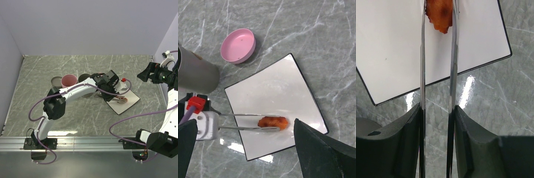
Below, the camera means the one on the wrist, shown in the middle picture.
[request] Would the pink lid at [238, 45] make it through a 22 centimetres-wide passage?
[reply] Yep
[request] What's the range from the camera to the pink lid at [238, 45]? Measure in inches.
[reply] The pink lid at [238, 45] sits 20.4 inches from the camera.
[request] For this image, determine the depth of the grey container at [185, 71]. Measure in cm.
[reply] The estimated depth of the grey container at [185, 71] from the camera is 41.4 centimetres.
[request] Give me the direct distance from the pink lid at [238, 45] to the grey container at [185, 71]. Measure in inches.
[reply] The straight-line distance between the pink lid at [238, 45] and the grey container at [185, 71] is 7.4 inches.
